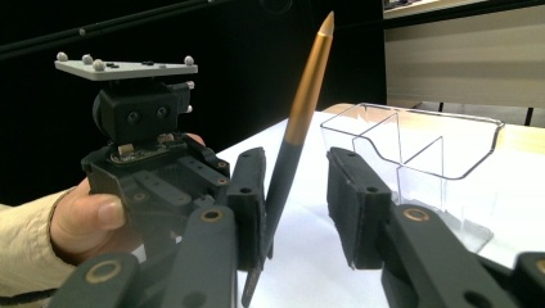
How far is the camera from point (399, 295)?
66 millimetres

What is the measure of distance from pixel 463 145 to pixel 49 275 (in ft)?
1.028

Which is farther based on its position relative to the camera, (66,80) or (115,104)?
(66,80)

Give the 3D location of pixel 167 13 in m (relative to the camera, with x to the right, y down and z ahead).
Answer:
(-0.430, -0.579, 1.146)

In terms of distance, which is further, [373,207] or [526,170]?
[526,170]

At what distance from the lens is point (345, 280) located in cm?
22.5

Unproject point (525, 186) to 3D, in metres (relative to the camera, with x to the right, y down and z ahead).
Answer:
(0.235, 0.031, 0.257)

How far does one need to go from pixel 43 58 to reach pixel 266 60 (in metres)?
0.925

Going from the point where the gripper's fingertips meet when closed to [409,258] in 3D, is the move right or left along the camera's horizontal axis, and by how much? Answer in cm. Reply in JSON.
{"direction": "right", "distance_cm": 1.9}

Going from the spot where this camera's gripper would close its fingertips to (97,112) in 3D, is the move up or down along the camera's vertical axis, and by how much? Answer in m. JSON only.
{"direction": "up", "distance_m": 0.032}

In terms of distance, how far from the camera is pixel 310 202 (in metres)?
0.330

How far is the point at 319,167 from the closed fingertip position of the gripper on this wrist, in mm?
287

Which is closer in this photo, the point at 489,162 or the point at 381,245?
the point at 381,245

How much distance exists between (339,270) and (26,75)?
3.975 feet

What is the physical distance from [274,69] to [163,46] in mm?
569

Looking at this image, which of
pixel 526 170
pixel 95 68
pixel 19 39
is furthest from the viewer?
pixel 19 39

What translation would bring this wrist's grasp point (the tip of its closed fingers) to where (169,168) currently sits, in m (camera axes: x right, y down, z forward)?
(-0.074, 0.003, 0.064)

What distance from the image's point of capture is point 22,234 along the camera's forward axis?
186mm

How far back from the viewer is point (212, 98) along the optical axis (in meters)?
1.331

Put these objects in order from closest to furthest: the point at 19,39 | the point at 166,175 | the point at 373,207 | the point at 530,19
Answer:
the point at 373,207, the point at 166,175, the point at 19,39, the point at 530,19

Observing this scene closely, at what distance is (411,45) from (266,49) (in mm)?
763

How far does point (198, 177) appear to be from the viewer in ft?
0.544

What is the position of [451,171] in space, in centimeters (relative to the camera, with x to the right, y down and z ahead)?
(14.8, 1.5, 22.9)

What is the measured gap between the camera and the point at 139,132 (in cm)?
17.6

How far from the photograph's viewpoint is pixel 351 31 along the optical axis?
4.198 ft

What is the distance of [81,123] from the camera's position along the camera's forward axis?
3.505 feet

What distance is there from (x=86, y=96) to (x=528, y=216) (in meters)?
1.272
